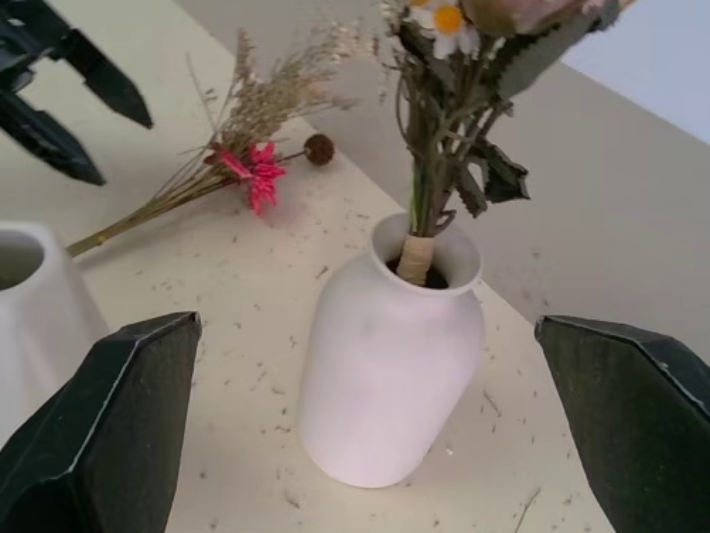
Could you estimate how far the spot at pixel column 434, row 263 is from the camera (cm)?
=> 23.7 cm
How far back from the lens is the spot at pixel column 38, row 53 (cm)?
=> 29.5 cm
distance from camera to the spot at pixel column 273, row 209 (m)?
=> 0.441 m
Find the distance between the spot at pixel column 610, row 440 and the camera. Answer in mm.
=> 83 mm
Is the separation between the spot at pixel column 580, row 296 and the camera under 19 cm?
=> no
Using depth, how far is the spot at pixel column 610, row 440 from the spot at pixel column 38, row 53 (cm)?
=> 33.0 cm
